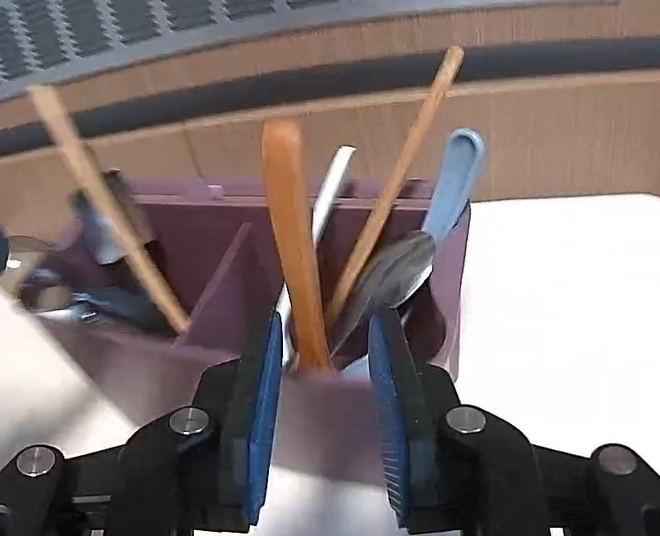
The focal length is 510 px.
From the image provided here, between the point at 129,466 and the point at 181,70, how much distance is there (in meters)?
0.274

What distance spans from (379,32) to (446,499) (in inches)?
10.00

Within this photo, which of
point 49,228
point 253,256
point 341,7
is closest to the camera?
point 253,256

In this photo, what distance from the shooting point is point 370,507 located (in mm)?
211

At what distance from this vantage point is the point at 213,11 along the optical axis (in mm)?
263

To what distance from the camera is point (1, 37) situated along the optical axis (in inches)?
10.96

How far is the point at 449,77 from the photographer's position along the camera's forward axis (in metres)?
0.171

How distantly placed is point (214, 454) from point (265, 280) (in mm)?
152

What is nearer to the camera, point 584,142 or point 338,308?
point 338,308

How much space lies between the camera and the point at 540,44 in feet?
0.867

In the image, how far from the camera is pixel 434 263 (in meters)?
0.169

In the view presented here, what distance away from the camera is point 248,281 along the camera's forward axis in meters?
0.218

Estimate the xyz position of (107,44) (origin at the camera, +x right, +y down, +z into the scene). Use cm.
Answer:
(-14.4, -13.9, 28.1)

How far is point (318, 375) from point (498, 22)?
221 millimetres

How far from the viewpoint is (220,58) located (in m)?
0.283

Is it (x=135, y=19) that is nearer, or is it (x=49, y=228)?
(x=135, y=19)

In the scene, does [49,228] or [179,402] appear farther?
[49,228]

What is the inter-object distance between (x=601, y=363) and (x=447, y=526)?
0.646ft

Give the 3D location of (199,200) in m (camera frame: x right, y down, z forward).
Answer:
(-0.059, -0.030, 0.224)

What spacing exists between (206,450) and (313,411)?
8.9cm

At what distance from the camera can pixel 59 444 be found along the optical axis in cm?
25.8

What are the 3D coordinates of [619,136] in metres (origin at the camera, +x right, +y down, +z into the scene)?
(0.193, -0.081, 0.290)

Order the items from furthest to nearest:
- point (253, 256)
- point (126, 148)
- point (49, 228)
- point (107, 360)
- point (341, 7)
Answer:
point (49, 228) > point (126, 148) > point (341, 7) > point (253, 256) > point (107, 360)
